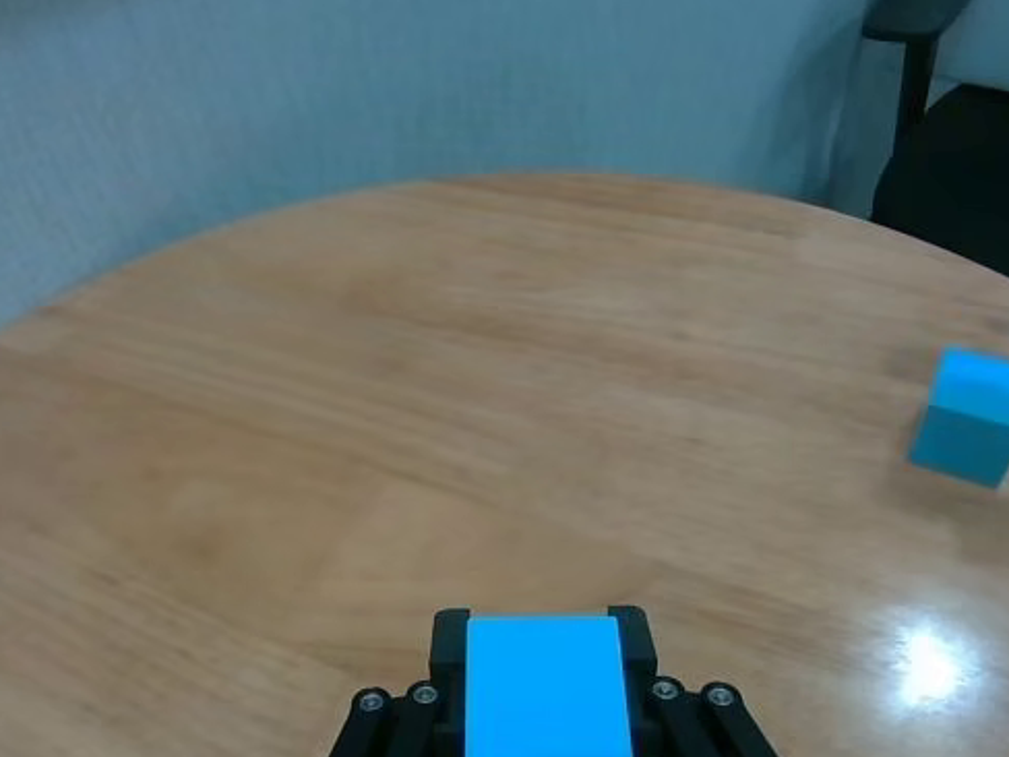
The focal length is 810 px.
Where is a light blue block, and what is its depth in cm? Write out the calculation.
Pixel: (546, 689)
Opposite edges: (466, 703), (625, 696)
Span in pixels = √((625 - 466)² + (703 - 696)²) = 159 px
Physical span ≈ 2.8 cm
Depth = focal length · physical span / span in pixels = 810 · 2.8 / 159 = 14.3 cm
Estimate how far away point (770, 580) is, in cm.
26.0
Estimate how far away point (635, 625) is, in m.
0.164
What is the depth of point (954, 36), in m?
1.087
